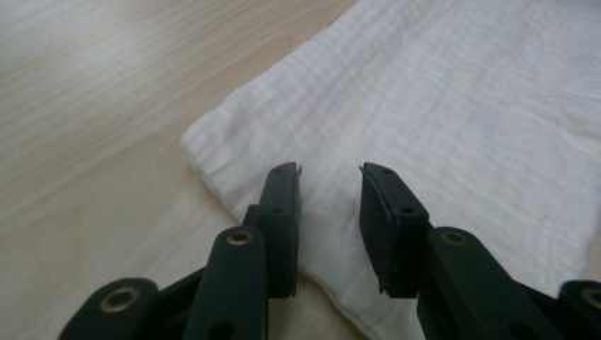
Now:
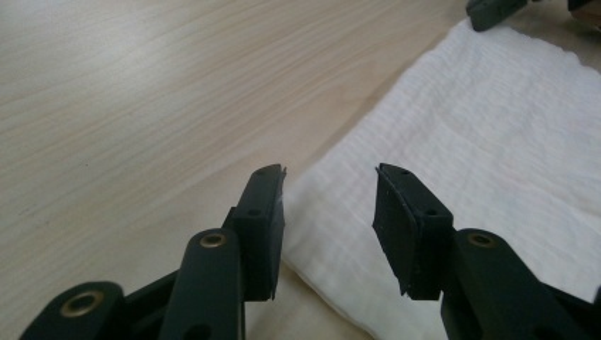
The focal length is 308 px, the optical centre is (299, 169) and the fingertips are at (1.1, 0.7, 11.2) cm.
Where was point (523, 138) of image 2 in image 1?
[512, 58]
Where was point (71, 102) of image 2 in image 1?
out of view
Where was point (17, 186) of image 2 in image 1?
out of view
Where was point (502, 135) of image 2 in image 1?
[485, 55]
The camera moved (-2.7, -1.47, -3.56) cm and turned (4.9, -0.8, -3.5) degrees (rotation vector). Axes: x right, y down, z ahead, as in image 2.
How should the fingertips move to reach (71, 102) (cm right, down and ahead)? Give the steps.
Match in image 1: out of view, so can't triangulate
Estimated depth ≈ 16.3 cm
Right of the camera = (x − centre x) × depth ÷ focal length = (71 − 299) × 16.3 ÷ 308 = -12.1 cm
Down from the camera = (y − centre y) × depth ÷ focal length = (102 − 169) × 16.3 ÷ 308 = -3.5 cm
Offset = (right, down, depth) − fingertips = (-12.1, -3.5, 16.3) − (1.1, 0.7, 11.2) = (-13.2, -4.2, 5.1) cm
Would the fingertips close on that exact spot? no
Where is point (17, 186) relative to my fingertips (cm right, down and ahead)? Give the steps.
Match in image 1: out of view, so can't triangulate
Estimated depth ≈ 13.5 cm
Right of the camera ≈ -12.5 cm
Down from the camera ≈ 0.8 cm
Offset = (right, down, depth) − fingertips = (-12.5, 0.8, 13.5) − (1.1, 0.7, 11.2) = (-13.6, 0.1, 2.3) cm
Would the fingertips close on that exact spot? no
